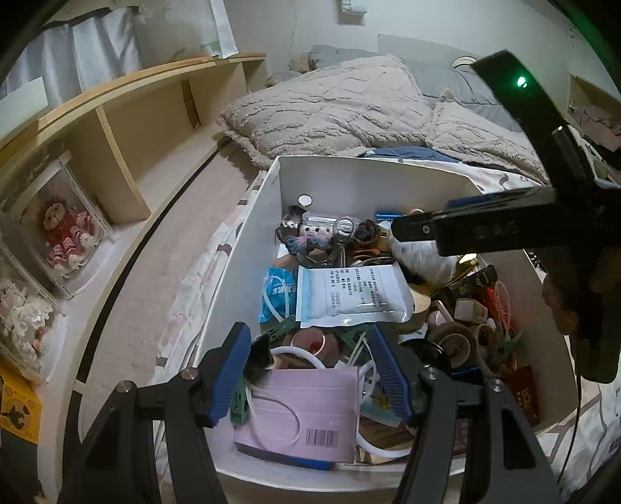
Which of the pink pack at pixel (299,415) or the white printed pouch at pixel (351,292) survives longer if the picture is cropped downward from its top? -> the pink pack
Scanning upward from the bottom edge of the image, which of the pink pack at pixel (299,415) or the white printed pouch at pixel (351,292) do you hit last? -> the white printed pouch
